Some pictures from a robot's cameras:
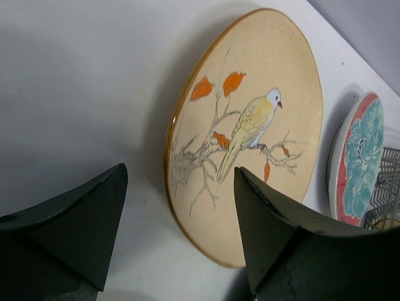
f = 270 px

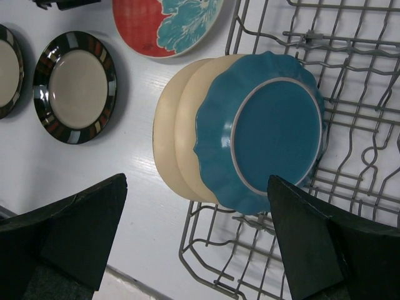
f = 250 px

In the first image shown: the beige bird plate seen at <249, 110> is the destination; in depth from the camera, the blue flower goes closer
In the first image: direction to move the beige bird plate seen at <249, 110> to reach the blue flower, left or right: right
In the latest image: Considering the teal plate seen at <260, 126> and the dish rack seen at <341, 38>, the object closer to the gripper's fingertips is the teal plate.
